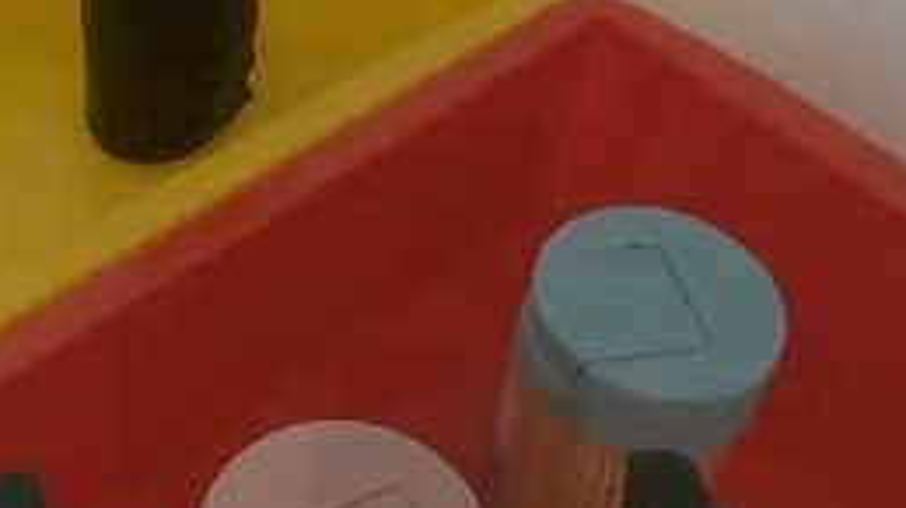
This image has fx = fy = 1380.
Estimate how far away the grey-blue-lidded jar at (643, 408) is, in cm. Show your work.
Actual size: about 4.5 cm
Endpoints: (512, 370), (733, 435)
Size in pixels = sqrt((733 - 512)^2 + (435 - 370)^2) = 230 px
Distance from the camera = focal length * actual size / size in pixels = 1380 * 4.5 / 230 = 27.0 cm
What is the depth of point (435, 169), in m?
0.342
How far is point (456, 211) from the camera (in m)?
0.360
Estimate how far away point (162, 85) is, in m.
0.381
